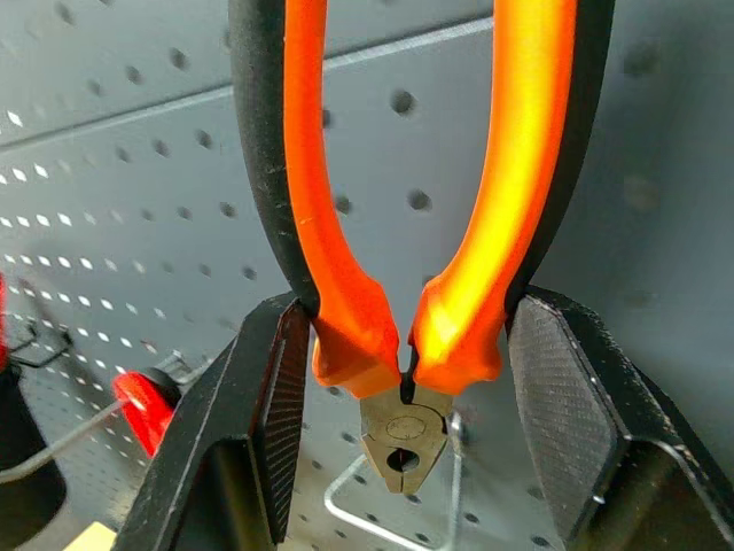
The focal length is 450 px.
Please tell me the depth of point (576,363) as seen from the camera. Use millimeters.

It's roughly 67 mm from the lens.

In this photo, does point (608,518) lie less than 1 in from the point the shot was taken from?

No.

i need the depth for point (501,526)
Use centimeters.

Around 16.3 cm.

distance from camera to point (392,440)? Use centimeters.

About 11.1 cm from the camera.

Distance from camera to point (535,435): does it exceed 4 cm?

Yes.

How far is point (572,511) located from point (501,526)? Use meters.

About 0.112 m.

